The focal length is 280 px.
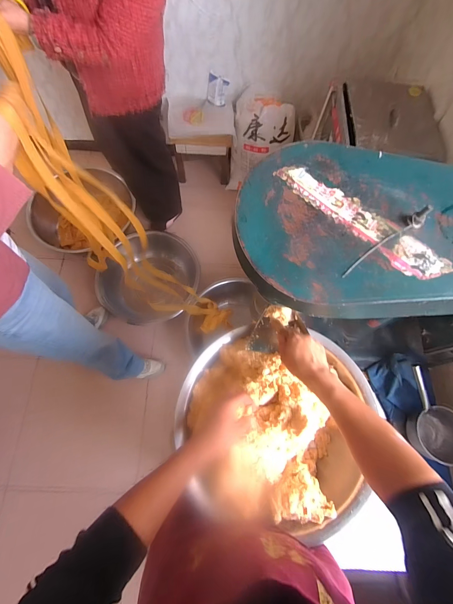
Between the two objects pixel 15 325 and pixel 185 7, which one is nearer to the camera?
pixel 15 325

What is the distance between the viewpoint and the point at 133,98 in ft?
3.343

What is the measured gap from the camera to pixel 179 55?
143.2cm

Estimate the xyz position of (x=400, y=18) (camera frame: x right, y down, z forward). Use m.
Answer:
(0.799, -1.301, 1.275)

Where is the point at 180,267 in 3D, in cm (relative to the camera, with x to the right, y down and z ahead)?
(-28.8, -21.6, 174.2)

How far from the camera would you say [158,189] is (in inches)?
59.89

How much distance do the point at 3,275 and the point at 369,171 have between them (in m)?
0.855

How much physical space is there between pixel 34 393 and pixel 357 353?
159.7 cm

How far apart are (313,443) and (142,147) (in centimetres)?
134.0

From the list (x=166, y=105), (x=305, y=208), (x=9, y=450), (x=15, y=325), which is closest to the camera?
(x=305, y=208)

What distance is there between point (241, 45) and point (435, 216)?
1.534 metres

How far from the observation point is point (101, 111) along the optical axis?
1.031 metres

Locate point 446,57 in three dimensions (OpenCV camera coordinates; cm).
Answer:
(89.2, -99.3, 112.7)

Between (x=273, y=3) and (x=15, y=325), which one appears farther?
(x=273, y=3)

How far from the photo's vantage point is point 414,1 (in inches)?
47.80

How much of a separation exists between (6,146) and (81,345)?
2.285 feet

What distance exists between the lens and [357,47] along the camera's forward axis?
4.473ft

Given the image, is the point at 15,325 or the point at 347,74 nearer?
the point at 15,325

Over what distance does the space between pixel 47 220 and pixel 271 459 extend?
1835 millimetres

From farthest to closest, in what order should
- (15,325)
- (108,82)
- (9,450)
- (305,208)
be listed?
(9,450)
(108,82)
(15,325)
(305,208)

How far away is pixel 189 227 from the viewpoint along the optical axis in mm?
1861

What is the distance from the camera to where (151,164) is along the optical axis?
1.377 meters

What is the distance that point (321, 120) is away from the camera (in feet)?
4.549
